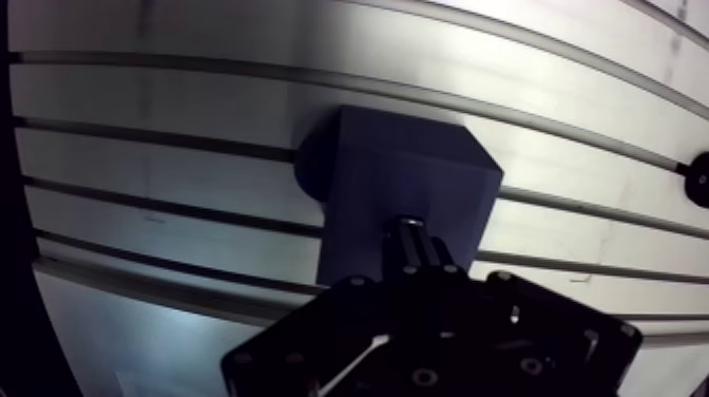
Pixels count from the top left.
I need to know: is point 425,209 nearer the camera than point 666,367 is?
yep
Is the camera more than 5 inches away from point 559,123?
yep
What's the range from the camera to point 303,168? (in inches) A rough figure will do. Tell me briefly.
Somewhere near 9 inches.
